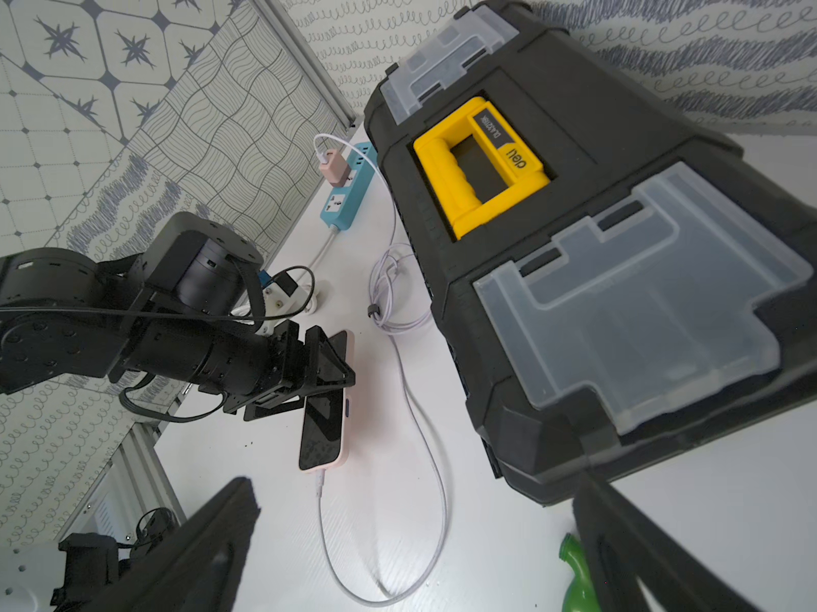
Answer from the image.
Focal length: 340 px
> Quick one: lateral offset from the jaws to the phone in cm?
9.8 cm left
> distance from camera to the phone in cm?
38.3 cm
